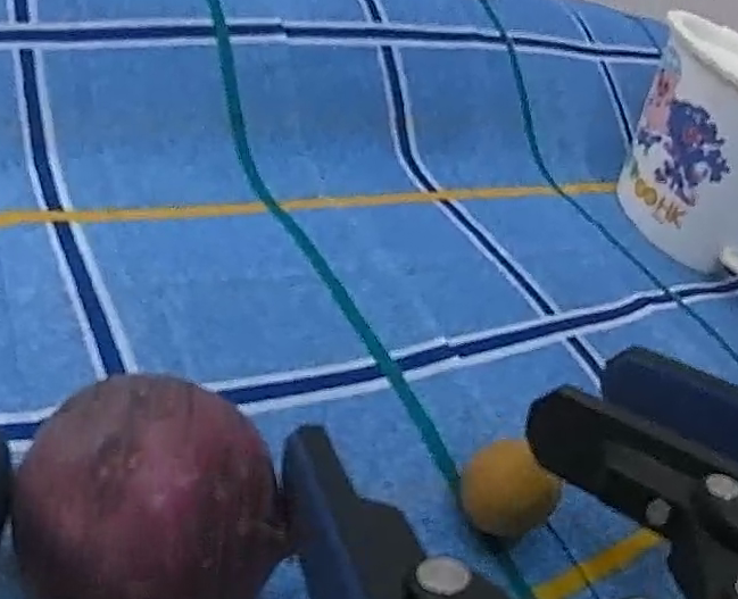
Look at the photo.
Measured from the camera, the surface at (x=278, y=301) is 21 cm away.
From the lens, the surface at (x=76, y=261) is about 19 cm away.
The camera is separated from the surface at (x=13, y=53) by 22 cm.
The range from the camera to the surface at (x=51, y=459) is 10 cm.
The distance of the surface at (x=278, y=301) from the surface at (x=624, y=502) is about 12 cm.
The surface at (x=204, y=65) has a depth from the camera of 25 cm.
From the camera's viewpoint, the closer of the surface at (x=624, y=502) and the surface at (x=339, y=485) is the surface at (x=339, y=485).
